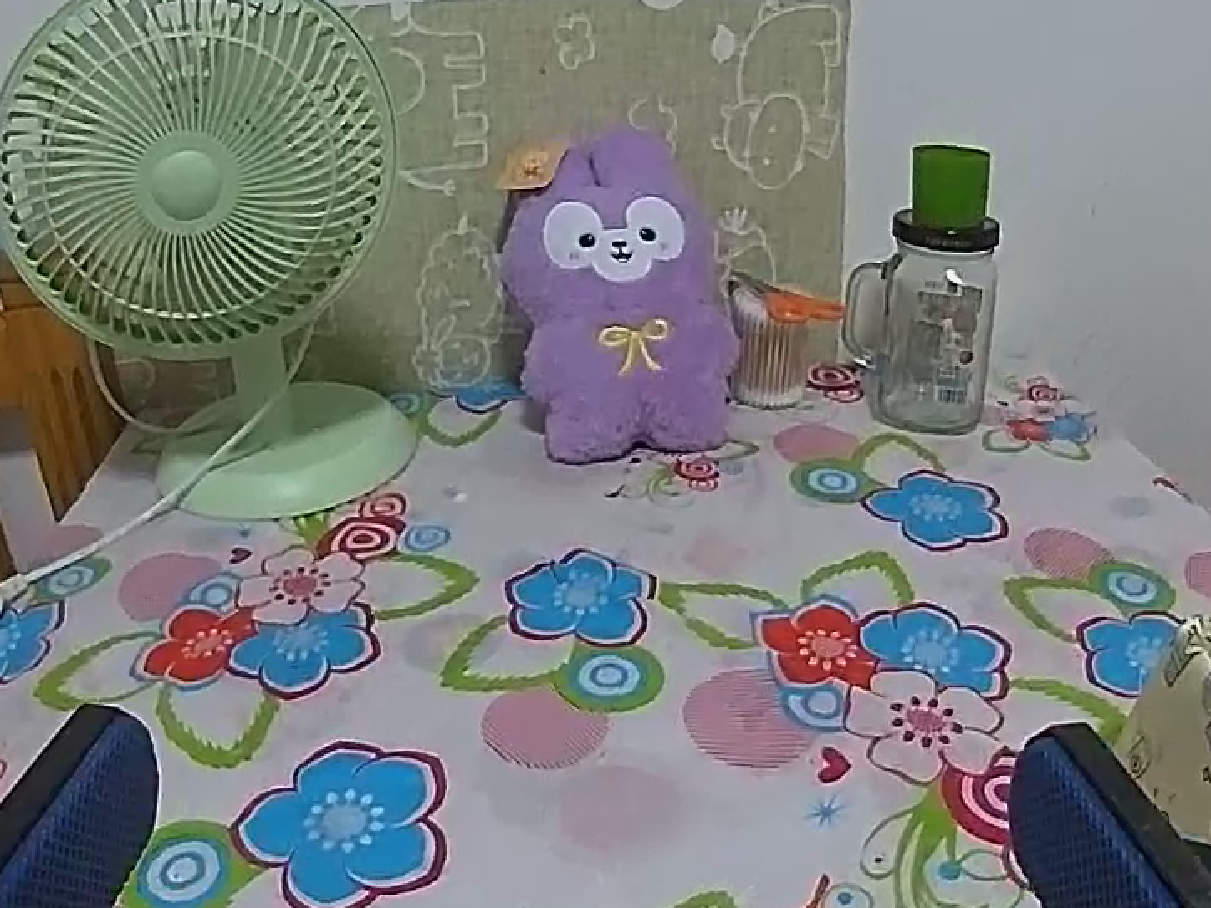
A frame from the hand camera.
### If this shot were printed on clear film and looked at from the front, would the green desk fan appear on the right or left of the purple plush toy?
left

### For an observer opposite the camera and looking at it, does the green desk fan appear to the left of the purple plush toy?
no

